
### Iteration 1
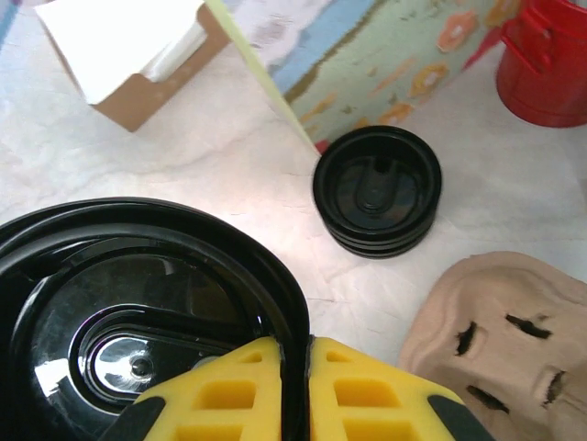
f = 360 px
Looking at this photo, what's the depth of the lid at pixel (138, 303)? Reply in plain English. The depth is 99 mm.
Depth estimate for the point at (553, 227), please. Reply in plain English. Looks like 262 mm.
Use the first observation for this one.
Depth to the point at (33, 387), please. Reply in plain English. Maybe 99 mm.
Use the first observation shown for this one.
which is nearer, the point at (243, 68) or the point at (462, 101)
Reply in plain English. The point at (462, 101).

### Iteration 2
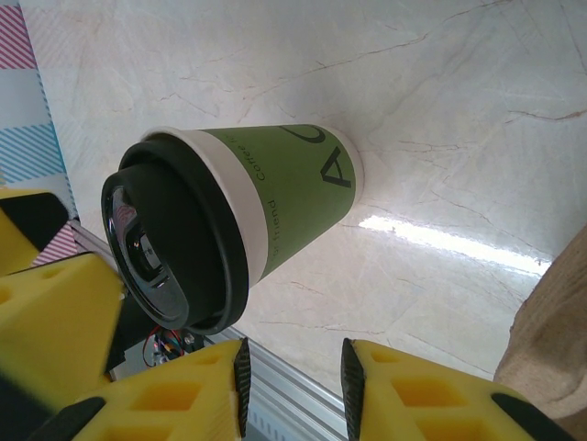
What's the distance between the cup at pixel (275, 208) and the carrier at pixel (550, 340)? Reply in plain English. I'd say 100 mm.
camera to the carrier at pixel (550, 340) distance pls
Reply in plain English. Close to 85 mm.

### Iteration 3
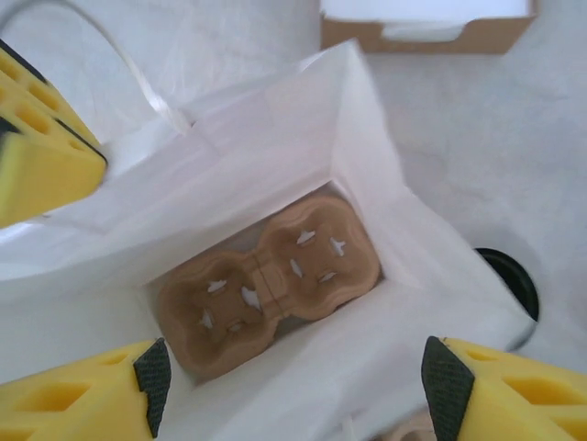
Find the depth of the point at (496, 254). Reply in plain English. It's roughly 317 mm from the lens.

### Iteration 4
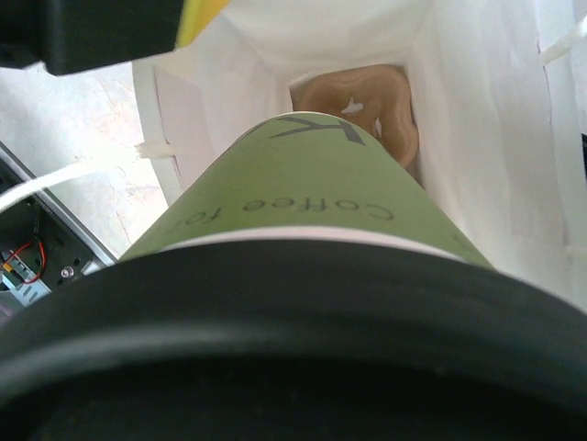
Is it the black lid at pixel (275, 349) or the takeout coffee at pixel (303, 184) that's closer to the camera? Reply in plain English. the black lid
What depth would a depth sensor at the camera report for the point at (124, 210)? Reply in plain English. Roughly 428 mm.
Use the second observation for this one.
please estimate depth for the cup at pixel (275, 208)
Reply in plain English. Depth: 151 mm.

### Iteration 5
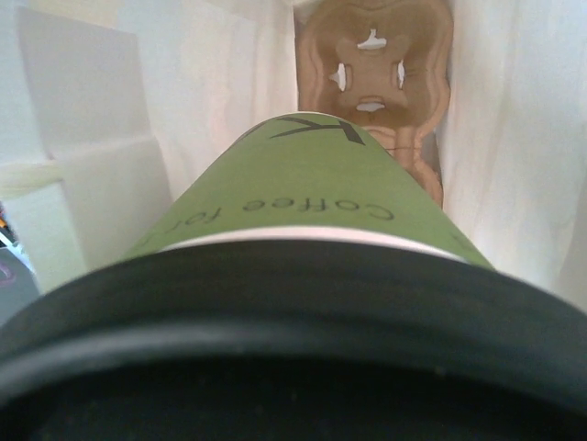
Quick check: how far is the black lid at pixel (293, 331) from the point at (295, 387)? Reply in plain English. About 7 mm apart.
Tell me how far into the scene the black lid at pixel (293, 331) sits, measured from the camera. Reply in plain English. Close to 39 mm.
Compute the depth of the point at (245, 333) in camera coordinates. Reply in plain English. About 40 mm.
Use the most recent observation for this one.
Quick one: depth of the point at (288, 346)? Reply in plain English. I'd estimate 39 mm.

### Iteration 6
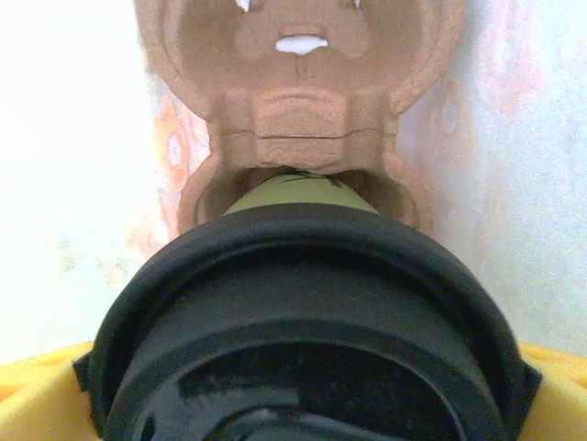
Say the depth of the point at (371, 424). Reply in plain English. About 62 mm from the camera.
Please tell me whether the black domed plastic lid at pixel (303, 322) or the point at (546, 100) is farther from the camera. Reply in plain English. Probably the point at (546, 100).
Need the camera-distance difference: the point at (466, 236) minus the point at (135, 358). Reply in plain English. By about 129 mm.
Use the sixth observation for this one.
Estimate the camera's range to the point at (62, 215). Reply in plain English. Depth: 226 mm.
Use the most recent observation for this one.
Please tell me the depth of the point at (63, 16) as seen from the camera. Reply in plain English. About 170 mm from the camera.
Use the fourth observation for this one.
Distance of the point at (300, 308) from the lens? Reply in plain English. Approximately 39 mm.
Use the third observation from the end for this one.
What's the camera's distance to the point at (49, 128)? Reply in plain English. That's 437 mm.
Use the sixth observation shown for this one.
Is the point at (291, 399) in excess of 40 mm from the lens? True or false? True.
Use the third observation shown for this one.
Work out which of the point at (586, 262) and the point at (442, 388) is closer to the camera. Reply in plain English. It's the point at (442, 388).
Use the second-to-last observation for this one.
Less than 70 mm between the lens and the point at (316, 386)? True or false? True.
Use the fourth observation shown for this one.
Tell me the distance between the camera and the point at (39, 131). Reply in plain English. Estimated at 439 mm.
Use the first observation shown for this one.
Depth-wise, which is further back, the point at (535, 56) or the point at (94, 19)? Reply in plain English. I'd go with the point at (94, 19).
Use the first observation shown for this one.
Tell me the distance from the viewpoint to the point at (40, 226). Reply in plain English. The camera is 77 mm from the point at (40, 226).
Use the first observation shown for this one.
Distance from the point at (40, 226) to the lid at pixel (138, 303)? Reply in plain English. Approximately 33 mm.
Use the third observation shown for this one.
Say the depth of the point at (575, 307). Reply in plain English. The camera is 355 mm from the point at (575, 307).
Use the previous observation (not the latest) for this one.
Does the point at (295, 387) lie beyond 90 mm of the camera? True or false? False.
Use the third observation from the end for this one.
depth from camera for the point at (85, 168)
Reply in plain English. Maybe 433 mm.
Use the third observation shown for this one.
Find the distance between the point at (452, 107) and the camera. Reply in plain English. The camera is 393 mm from the point at (452, 107).
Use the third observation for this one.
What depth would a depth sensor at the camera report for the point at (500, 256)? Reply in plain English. 316 mm from the camera.
